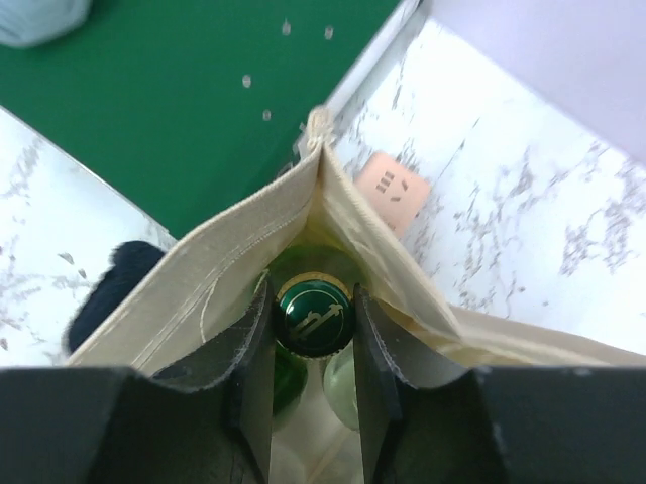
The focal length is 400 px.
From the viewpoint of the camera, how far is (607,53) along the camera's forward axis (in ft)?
1.026

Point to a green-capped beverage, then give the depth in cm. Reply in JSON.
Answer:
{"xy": [313, 313], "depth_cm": 12.9}

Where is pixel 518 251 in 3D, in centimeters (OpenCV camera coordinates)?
(18.9, 0.8, 37.6)

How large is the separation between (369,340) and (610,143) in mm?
421

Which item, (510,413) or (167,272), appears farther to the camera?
(167,272)

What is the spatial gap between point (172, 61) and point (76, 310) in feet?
0.767

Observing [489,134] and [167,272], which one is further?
[489,134]

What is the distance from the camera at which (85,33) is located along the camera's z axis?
328 mm

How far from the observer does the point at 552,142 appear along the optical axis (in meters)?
0.387

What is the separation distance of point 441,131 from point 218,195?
0.225m

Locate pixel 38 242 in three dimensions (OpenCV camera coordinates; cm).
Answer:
(-25.7, 0.0, 35.5)

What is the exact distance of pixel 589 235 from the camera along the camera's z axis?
38.1 cm

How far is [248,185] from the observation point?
0.293 meters

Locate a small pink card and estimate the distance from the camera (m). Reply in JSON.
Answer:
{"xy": [394, 187], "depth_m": 0.317}

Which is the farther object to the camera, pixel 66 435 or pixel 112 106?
pixel 112 106

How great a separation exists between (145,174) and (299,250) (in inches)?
7.35

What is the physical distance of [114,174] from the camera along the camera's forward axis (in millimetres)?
308

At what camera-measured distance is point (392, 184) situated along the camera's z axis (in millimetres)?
317

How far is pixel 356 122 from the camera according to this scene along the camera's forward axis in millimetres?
379
